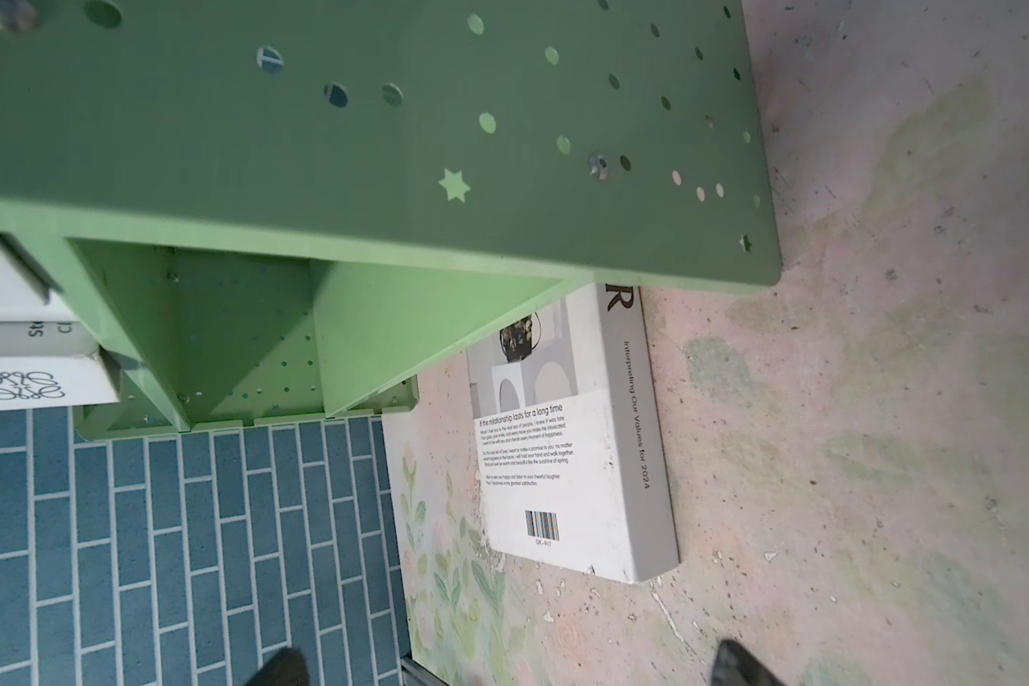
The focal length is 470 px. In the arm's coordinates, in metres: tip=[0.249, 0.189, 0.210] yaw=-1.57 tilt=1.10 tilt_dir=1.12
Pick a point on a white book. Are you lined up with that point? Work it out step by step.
White book: pixel (574, 483)
Where the gripper would land if lowered vertically: (915, 515)
Gap right in the picture ≈ -0.161 m
Gap up in the picture ≈ -0.015 m (measured parallel to the ground, though from here the point appears above the landing spot)
Picture right, in the arm's axes = (cos(yaw), sin(yaw)) = (cos(-1.57), sin(-1.57)) = (0.001, -1.000)
Picture up, in the arm's axes = (-sin(yaw), cos(yaw)) = (1.000, 0.001)
Move = gap right × picture right + gap up × picture up = -0.161 × (0.001, -1.000) + (-0.015) × (1.000, 0.001) = (-0.015, 0.161) m
Goal = tip + move = (0.249, 0.189) + (-0.015, 0.161) = (0.234, 0.350) m
Length of the move = √((-0.015)² + 0.161²) = 0.162 m
Lined up (within 0.02 m)? 0.162 ≥ 0.02, so no
